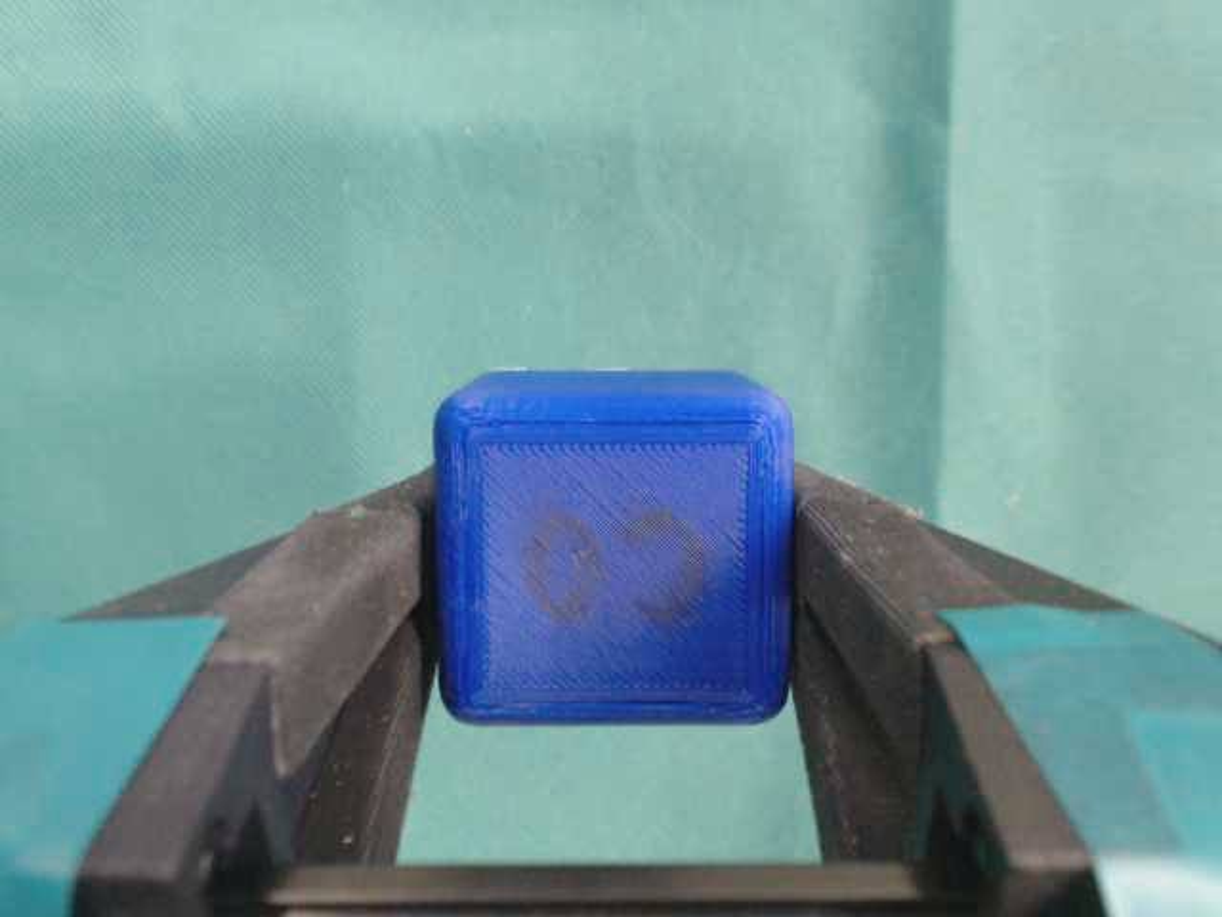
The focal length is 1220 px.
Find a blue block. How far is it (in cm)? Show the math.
Pixel: (611, 545)
Edges: (436, 548), (791, 548)
Apparent size = 791 - 436 = 355 px
Physical size: about 4.0 cm
Depth = focal length * physical size / apparent size = 1220 * 4.0 / 355 = 13.7 cm
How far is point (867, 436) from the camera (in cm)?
26.2
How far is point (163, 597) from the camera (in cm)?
10.8
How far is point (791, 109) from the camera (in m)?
0.256
